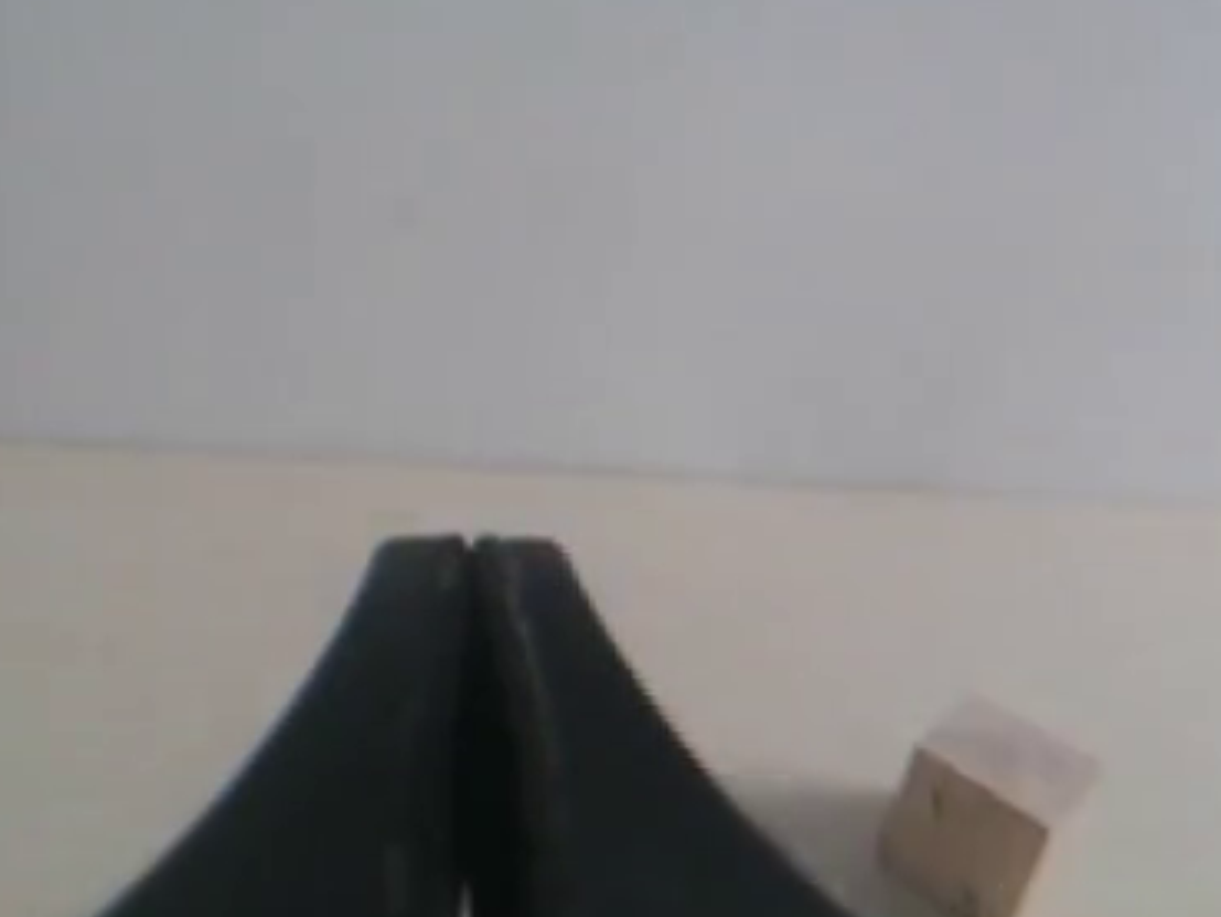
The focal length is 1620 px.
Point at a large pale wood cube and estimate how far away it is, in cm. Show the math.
Location: (991, 786)
Edges: (929, 896), (1029, 724)
Span in pixels = √((1029 - 929)² + (896 - 724)²) = 199 px
Physical span ≈ 6.6 cm
Depth = focal length · physical span / span in pixels = 1620 · 6.6 / 199 = 53.7 cm
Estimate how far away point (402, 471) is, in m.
0.740
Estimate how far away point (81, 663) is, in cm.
57.7
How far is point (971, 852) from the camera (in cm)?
53.7
